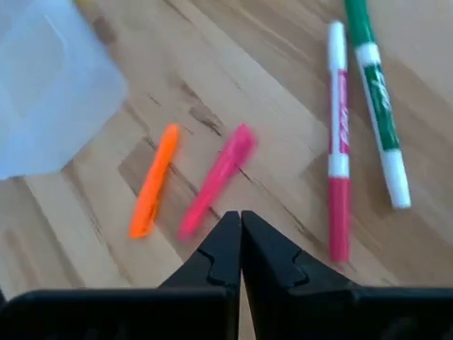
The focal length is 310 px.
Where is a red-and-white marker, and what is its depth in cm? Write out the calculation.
Pixel: (338, 60)
Opposite edges: (339, 22), (339, 261)
Apparent span = 261 - 22 = 239 px
Physical span ~ 13.6 cm
Depth = focal length * physical span / apparent span = 310 * 13.6 / 239 = 17.6 cm
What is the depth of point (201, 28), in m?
0.22
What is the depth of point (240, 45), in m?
0.21
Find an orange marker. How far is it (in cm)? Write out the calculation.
Pixel: (145, 209)
Opposite edges: (137, 237), (171, 125)
Apparent span = sqrt((171 - 137)**2 + (237 - 125)**2) = 117 px
Physical span ~ 8.5 cm
Depth = focal length * physical span / apparent span = 310 * 8.5 / 117 = 22.5 cm
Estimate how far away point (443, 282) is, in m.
0.15
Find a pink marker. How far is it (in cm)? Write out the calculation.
Pixel: (240, 144)
Opposite edges: (185, 239), (249, 129)
Apparent span = sqrt((249 - 185)**2 + (239 - 129)**2) = 127 px
Physical span ~ 8.7 cm
Depth = focal length * physical span / apparent span = 310 * 8.7 / 127 = 21.2 cm
